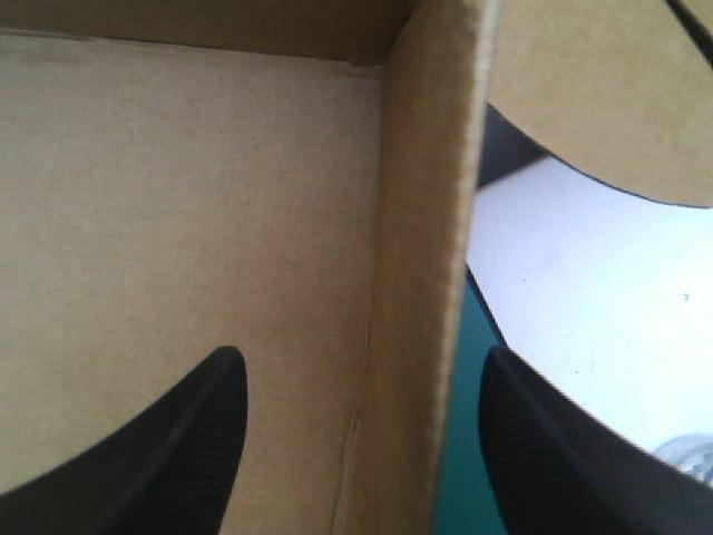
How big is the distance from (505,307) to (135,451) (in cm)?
16.6

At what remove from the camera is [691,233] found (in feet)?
0.73

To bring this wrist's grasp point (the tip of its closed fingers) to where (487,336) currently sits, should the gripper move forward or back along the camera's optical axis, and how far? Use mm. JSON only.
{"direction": "forward", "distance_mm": 91}

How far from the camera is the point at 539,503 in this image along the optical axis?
0.09 m

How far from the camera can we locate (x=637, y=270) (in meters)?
0.22

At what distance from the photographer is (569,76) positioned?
208 mm

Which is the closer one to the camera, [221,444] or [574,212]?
[221,444]

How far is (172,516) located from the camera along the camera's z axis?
7.8 centimetres

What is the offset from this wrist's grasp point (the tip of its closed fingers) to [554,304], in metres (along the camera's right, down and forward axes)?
(0.078, -0.007, 0.098)

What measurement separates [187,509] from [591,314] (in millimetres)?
182

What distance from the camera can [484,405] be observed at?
0.12 m

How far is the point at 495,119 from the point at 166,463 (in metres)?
0.17

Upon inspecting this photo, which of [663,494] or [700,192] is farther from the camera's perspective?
[700,192]

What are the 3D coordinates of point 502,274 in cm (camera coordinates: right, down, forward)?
(5.8, 1.3, 21.7)

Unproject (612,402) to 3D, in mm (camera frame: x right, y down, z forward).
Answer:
(104, 65, 225)

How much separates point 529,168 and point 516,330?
0.06 metres

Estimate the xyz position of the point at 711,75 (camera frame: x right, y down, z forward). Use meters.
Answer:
(0.137, -0.064, 0.213)

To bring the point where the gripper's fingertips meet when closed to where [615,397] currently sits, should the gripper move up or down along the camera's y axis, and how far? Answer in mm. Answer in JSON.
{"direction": "down", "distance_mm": 31}

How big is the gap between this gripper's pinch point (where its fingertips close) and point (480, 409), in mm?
27

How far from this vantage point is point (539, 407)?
0.09m

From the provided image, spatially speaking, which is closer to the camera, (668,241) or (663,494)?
(663,494)

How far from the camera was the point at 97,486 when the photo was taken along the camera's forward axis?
2.72 inches

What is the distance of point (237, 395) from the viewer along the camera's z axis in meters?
0.11

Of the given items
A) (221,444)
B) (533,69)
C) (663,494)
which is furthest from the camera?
(533,69)

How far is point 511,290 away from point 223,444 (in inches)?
5.69

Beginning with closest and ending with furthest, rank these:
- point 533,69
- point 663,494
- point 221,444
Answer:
point 663,494 → point 221,444 → point 533,69

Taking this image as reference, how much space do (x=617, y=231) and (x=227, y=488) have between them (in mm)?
178
